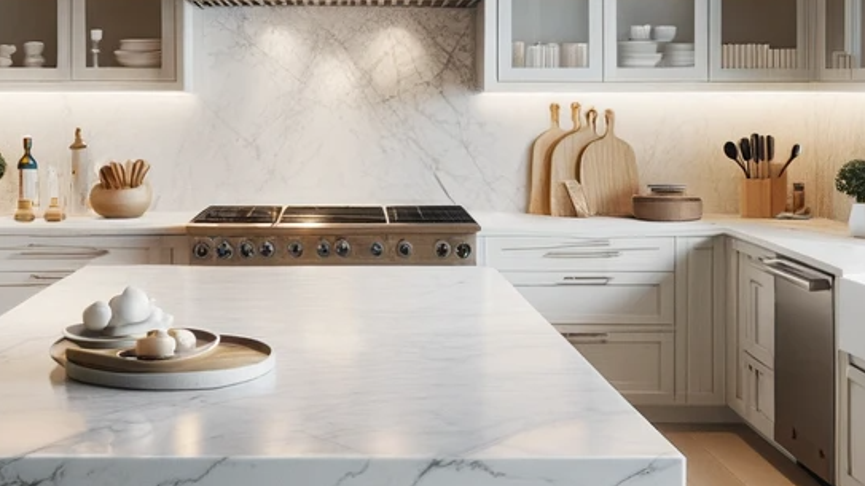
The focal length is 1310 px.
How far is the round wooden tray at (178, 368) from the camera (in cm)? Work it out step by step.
Edge pixels: (57, 363), (273, 356)
Actual size ≈ 38.3 cm
Apparent size = √((273 − 57)² + (363 − 356)²) = 216 px
Distance = focal length × actual size / apparent size = 1310 × 38.3 / 216 = 232.3 cm
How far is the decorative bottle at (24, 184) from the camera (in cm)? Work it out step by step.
Edge pixels: (29, 137), (24, 221)
Actual size ≈ 35.6 cm
Apparent size = √((29 − 24)² + (221 − 137)²) = 84 px
Distance = focal length × actual size / apparent size = 1310 × 35.6 / 84 = 555.2 cm
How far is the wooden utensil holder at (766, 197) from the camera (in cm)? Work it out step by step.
Edge pixels: (739, 197), (787, 197)
Actual size ≈ 20.7 cm
Apparent size = 787 − 739 = 48 px
Distance = focal length × actual size / apparent size = 1310 × 20.7 / 48 = 564.9 cm
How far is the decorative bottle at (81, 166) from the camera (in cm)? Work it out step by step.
Edge pixels: (80, 128), (78, 214)
Actual size ≈ 37.2 cm
Apparent size = √((80 − 78)² + (214 − 128)²) = 86 px
Distance = focal length × actual size / apparent size = 1310 × 37.2 / 86 = 566.7 cm
